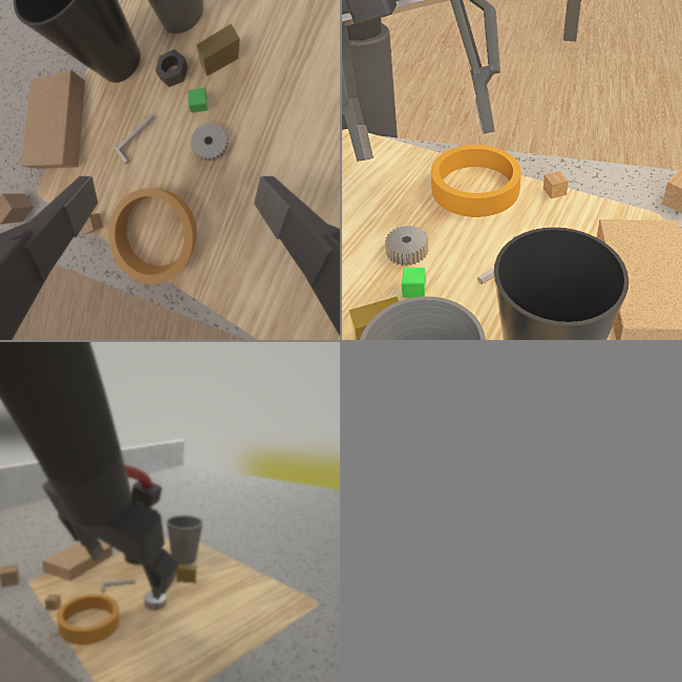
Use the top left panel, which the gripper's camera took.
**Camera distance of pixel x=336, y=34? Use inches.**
7.0in

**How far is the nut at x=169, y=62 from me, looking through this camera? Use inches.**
8.8in

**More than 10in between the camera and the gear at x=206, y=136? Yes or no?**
no

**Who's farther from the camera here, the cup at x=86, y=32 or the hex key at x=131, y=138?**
the hex key

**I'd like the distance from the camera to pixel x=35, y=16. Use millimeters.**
182mm

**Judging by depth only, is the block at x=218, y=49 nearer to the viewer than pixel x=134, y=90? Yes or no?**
yes

